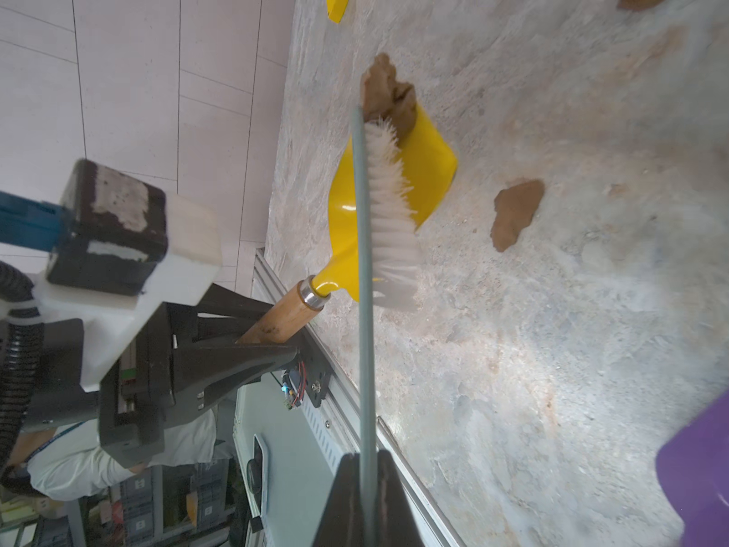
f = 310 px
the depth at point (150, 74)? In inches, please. 21.1
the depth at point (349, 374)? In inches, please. 15.2
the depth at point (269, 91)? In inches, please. 24.5
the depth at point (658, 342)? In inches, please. 5.9
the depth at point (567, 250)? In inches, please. 7.3
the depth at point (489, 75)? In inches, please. 9.2
